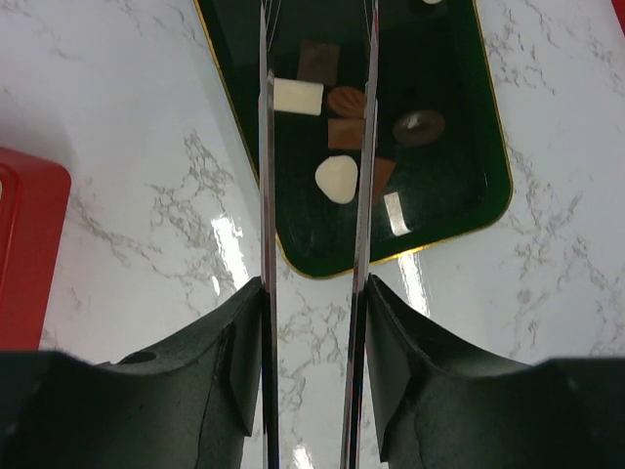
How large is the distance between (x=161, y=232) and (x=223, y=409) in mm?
250

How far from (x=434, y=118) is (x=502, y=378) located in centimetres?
26.0

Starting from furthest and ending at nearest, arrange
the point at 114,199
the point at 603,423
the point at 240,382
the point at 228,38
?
the point at 114,199, the point at 228,38, the point at 240,382, the point at 603,423

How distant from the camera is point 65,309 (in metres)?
0.31

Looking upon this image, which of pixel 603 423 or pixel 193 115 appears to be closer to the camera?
pixel 603 423

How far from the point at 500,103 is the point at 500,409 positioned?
306 millimetres

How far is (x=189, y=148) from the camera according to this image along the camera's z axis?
29.1 cm

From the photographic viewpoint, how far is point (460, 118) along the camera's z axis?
0.29 meters

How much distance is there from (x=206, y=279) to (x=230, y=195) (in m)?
0.07

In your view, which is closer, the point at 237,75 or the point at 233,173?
the point at 237,75

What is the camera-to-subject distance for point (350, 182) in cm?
28.1

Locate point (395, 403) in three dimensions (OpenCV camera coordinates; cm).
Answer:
(1.8, 3.8, 8.6)

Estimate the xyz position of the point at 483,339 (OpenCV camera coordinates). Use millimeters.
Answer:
(147, 92, 337)

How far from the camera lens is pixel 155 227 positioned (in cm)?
30.2

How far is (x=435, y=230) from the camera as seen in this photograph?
303mm

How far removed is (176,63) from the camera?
279 mm

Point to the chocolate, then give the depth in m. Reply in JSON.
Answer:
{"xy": [337, 179], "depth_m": 0.279}

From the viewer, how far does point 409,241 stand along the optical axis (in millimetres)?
300

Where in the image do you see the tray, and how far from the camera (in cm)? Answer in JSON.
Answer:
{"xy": [488, 205], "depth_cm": 30.0}
